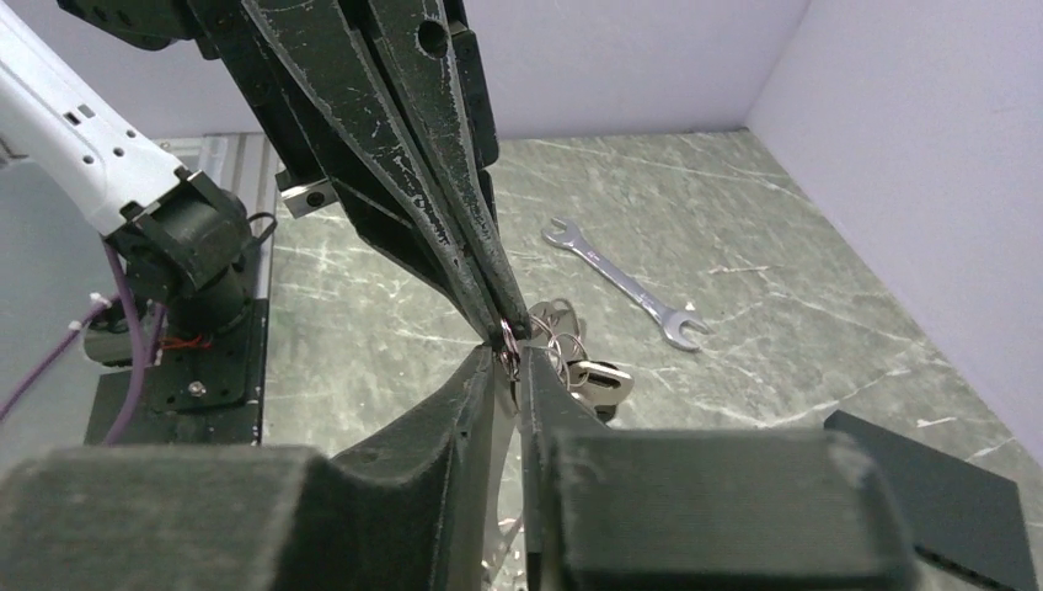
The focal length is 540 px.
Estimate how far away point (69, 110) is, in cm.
34.4
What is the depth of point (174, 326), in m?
0.46
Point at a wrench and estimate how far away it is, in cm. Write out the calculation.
Location: (672, 319)
Edges: (553, 231), (680, 326)
Size in pixels = sqrt((680 - 553)^2 + (326 - 231)^2) = 159 px
Actual size ≈ 18.4 cm
Depth = focal length * actual size / size in pixels = 540 * 18.4 / 159 = 62.5 cm
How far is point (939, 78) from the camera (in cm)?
57.7
